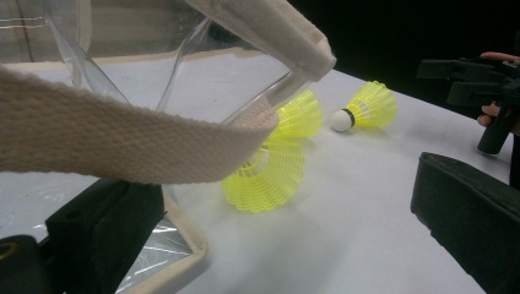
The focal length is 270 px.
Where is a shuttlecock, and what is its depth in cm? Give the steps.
Location: (370, 109)
Endpoints: (360, 89), (365, 127)
Apparent size = √((365 - 360)² + (127 - 89)²) = 38 px
Real size ≈ 5.0 cm
Depth = focal length · real size / apparent size = 270 · 5.0 / 38 = 35.5 cm
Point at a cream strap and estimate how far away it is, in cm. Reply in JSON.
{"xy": [72, 131], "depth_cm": 5.4}
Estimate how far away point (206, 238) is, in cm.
17.0
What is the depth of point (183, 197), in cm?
19.7
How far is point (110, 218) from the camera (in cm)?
6.1
